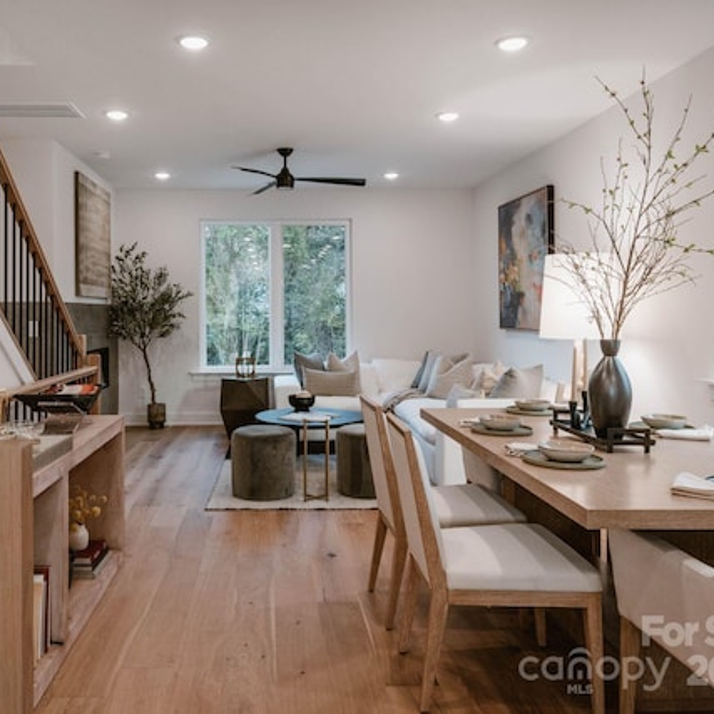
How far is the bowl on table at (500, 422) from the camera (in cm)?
282.4
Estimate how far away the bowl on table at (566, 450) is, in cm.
222.1
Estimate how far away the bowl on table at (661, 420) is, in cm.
292.5
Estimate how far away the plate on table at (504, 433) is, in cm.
280.5
